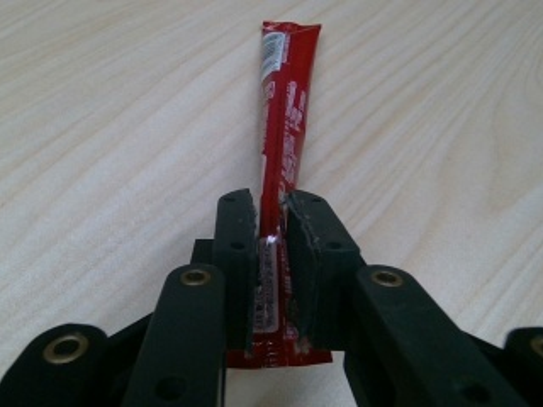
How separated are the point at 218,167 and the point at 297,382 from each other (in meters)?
0.079

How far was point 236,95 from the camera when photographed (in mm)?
155

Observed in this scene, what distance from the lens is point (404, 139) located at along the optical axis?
0.514 feet

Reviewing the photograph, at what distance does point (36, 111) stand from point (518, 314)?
193 millimetres

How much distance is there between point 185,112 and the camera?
14.8 centimetres

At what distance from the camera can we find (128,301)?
0.114m

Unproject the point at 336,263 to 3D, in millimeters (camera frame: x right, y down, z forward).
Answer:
(13, 12, 73)

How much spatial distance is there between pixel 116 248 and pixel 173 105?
64 millimetres

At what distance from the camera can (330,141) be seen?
0.152 m

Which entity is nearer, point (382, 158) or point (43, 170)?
point (43, 170)

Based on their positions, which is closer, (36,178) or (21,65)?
(36,178)

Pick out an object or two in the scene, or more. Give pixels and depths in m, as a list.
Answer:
- red sachet (284,128): 0.113 m

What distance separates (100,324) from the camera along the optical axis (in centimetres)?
11.0

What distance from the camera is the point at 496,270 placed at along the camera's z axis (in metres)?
0.137

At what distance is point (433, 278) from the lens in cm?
13.2

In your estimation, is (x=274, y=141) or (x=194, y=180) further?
(x=194, y=180)

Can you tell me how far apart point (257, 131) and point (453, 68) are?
0.101 metres

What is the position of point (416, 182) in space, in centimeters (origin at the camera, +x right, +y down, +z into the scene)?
(5.6, -0.8, 14.8)
